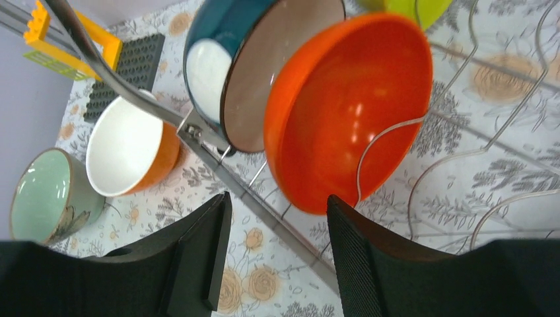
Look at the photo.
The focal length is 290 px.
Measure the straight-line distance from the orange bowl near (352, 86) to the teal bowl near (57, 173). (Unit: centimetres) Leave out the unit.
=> 38.2
